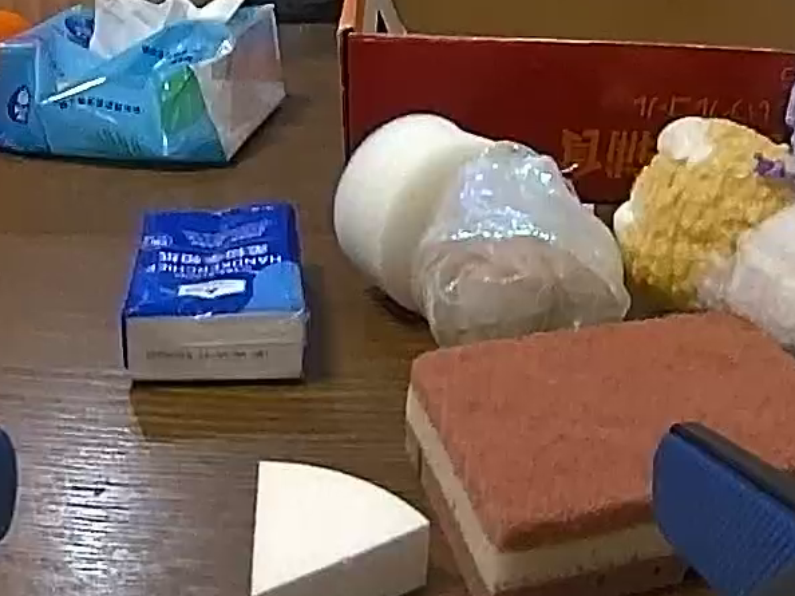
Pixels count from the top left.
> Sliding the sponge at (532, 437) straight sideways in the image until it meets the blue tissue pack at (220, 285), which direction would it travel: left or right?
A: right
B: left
B: left
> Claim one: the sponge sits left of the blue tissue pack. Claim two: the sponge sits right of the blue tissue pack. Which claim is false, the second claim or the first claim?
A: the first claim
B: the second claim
A: the first claim
